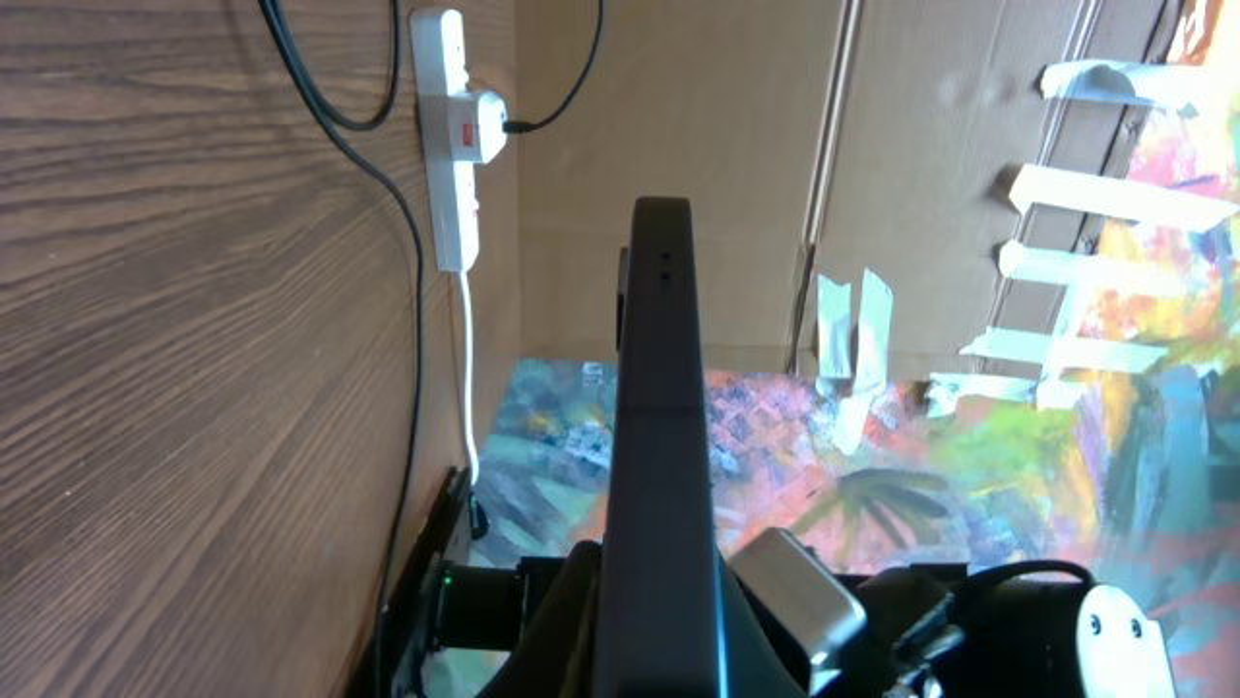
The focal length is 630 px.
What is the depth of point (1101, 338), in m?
1.037
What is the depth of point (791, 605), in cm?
20.3
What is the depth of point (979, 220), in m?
0.952
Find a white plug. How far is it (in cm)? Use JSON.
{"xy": [462, 115], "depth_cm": 47.4}
